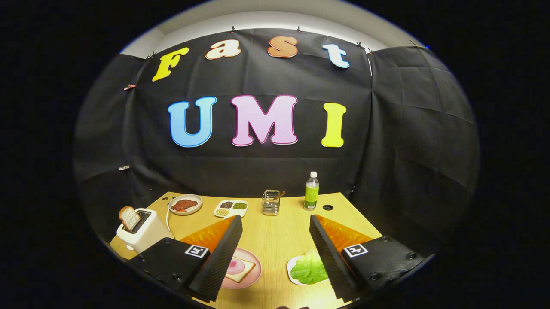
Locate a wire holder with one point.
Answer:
[271, 202]

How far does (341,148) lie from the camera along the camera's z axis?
88.2 centimetres

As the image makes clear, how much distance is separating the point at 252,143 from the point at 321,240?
0.721 m

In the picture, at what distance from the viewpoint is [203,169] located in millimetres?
768

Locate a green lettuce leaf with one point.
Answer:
(307, 269)

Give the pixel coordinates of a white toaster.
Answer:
(144, 234)

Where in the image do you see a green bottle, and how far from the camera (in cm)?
(311, 192), 60.7 cm

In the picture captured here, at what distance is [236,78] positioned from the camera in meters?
0.666

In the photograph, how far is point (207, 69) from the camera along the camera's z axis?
2.035ft

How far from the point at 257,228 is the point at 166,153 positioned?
2.562 feet

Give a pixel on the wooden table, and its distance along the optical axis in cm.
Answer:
(275,240), 43.4 cm

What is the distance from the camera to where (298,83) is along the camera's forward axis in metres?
0.732

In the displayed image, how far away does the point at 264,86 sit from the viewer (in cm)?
70.4

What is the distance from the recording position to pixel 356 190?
1.020 meters

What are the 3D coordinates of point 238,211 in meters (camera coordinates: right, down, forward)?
(-0.190, 0.280, 0.606)

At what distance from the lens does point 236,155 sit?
30.42 inches

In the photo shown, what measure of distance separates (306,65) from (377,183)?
1.086 m

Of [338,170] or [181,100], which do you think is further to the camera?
[338,170]

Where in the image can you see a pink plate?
(258, 269)

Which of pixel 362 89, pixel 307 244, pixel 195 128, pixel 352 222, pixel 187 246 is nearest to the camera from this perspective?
pixel 187 246

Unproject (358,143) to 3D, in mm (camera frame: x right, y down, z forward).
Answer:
(583, -137, 910)

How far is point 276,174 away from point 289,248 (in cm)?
50.7

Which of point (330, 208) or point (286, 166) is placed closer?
point (330, 208)
